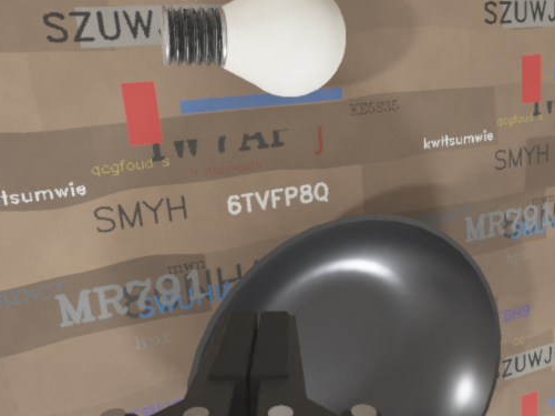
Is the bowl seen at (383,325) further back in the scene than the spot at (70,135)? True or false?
true
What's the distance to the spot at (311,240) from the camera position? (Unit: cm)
23.4 cm.
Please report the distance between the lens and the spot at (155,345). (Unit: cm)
Roughly 24.9 cm.
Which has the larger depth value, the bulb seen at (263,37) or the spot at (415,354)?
The spot at (415,354) is the farther one.
